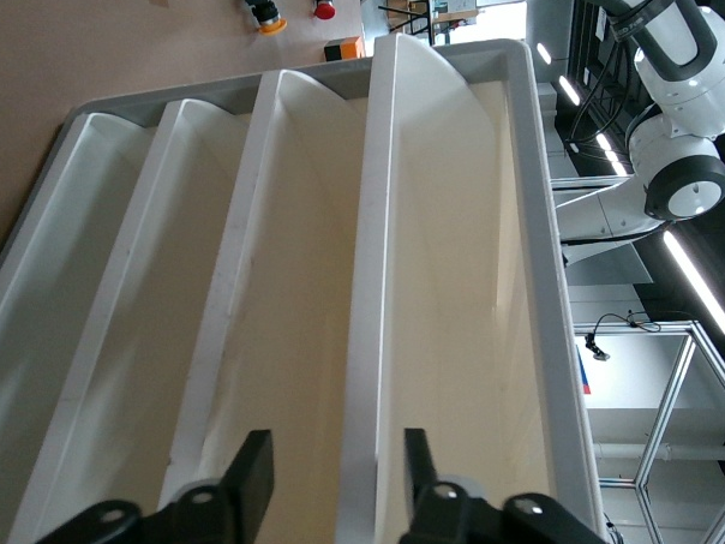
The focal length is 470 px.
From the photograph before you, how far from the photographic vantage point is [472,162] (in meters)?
0.271

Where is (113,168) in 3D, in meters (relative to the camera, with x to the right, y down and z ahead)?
(-0.163, -0.068, 0.306)

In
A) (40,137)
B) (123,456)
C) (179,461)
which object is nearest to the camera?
(179,461)

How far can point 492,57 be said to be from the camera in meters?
0.250

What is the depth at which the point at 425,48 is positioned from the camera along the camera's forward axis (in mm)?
235

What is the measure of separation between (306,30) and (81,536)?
34.15 inches

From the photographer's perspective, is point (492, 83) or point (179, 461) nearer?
point (179, 461)

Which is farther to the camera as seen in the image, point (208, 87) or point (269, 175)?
point (208, 87)

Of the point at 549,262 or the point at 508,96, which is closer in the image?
the point at 549,262

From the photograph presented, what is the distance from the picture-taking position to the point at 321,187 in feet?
0.954

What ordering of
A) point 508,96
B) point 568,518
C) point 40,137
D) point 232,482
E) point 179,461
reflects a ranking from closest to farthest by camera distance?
1. point 568,518
2. point 232,482
3. point 179,461
4. point 508,96
5. point 40,137

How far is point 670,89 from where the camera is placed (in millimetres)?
521

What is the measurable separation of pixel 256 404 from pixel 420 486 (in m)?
0.096

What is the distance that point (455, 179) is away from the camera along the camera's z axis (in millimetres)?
276

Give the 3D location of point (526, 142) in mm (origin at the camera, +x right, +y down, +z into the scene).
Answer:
(77, -61, 219)

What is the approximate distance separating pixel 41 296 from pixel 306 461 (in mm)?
175

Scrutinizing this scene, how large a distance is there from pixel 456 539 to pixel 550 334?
98 mm

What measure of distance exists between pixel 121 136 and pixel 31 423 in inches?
7.25

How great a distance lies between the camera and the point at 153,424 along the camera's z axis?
22.3cm

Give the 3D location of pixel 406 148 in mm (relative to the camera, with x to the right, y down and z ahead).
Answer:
(24, -68, 258)

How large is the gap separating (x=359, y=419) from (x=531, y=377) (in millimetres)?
68

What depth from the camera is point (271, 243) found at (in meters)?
0.231

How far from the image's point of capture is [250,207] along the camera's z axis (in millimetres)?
219
